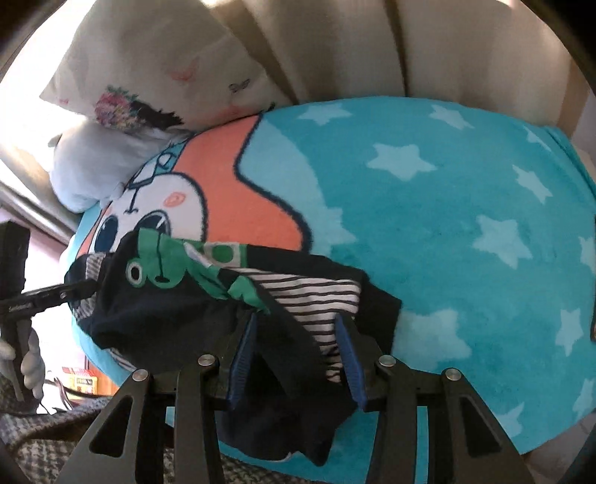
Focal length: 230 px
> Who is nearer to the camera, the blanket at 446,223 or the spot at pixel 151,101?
the blanket at 446,223
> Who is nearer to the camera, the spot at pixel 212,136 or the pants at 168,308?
the pants at 168,308
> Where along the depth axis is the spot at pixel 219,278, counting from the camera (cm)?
approximately 16.6 centimetres
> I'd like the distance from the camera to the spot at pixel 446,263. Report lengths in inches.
approximately 6.0 inches
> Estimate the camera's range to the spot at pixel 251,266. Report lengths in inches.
approximately 6.6 inches
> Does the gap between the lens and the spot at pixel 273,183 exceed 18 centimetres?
yes
